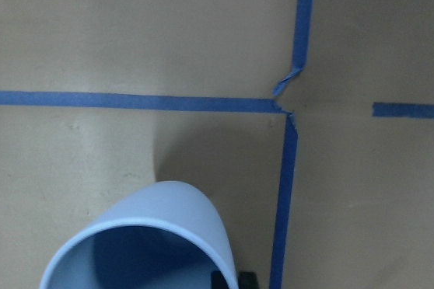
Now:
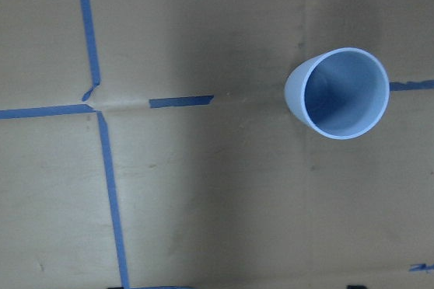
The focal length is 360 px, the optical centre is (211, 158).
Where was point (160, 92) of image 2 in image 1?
[394, 92]
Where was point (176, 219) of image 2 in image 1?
[367, 285]
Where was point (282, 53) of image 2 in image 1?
out of view
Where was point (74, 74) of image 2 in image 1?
[264, 49]
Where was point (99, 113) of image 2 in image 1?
[288, 115]
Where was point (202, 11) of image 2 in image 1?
out of view
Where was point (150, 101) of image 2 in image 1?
[375, 105]
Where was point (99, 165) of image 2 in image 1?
[272, 195]
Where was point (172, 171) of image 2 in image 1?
[380, 216]
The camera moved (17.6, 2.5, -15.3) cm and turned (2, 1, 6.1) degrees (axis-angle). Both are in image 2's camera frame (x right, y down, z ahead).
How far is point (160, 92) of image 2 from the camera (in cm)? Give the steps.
In image 1: (394, 92)
Lens distortion: small
Without the rotation = (394, 92) rotated by (-2, -1, -6.1) degrees = (378, 87)
Shift in x = 378 - 160 = 218 px
Pixels from centre = 378 - 211 = 167 px
Depth = (focal length * move right - pixels from centre * move ahead) / shift = (360 * 17.6 - 167 * (-15.3)) / 218 = (6336 - (-2555.1)) / 218 = 8891.1 / 218 = 40.8 cm
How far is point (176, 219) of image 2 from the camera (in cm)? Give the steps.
In image 1: (367, 285)
Lens distortion: small
Without the rotation = (367, 285) rotated by (-2, -1, -6.1) degrees = (375, 281)
Shift in x = 375 - 176 = 199 px
Pixels from centre = 375 - 211 = 164 px
Depth = (focal length * move right - pixels from centre * move ahead) / shift = (360 * 17.6 - 164 * (-15.3)) / 199 = (6336 - (-2509.2)) / 199 = 8845.2 / 199 = 44.4 cm
